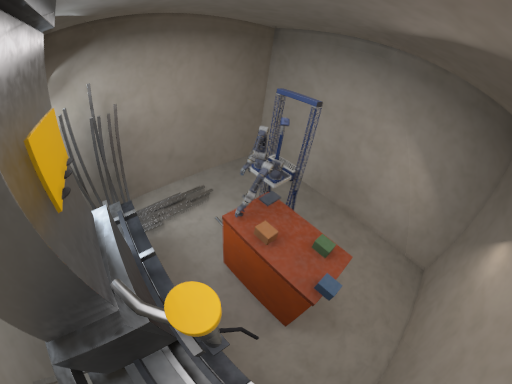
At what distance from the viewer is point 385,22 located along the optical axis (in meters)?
1.029

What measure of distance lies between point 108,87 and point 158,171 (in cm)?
173.8

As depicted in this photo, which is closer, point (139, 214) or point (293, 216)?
point (293, 216)

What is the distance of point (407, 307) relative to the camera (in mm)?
1969

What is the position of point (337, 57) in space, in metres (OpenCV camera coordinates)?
(1.320, -2.178, 2.460)

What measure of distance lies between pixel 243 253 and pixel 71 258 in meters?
1.569

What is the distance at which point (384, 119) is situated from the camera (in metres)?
2.365

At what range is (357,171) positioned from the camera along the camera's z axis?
3.062 metres

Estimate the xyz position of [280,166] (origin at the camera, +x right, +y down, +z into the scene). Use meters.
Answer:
(0.273, -0.284, 2.160)

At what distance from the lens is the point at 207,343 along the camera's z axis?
0.765m

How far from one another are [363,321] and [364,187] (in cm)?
217.2

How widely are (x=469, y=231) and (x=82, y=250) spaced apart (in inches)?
155.45

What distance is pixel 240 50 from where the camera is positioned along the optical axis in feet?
9.448

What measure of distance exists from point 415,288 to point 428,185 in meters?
1.704

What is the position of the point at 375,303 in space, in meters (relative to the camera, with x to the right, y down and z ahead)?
(1.677, 1.565, 2.080)

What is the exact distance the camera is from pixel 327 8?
122.8 centimetres

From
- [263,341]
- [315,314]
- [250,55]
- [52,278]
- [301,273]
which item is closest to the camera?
[52,278]

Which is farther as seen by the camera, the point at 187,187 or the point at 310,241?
the point at 187,187

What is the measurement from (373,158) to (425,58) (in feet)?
5.940

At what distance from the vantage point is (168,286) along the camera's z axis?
1421 mm

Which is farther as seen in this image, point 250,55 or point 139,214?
point 250,55

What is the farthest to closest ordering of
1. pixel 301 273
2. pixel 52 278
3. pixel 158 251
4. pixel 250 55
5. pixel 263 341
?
1. pixel 250 55
2. pixel 158 251
3. pixel 263 341
4. pixel 301 273
5. pixel 52 278

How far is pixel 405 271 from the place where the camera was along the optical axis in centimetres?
248.1
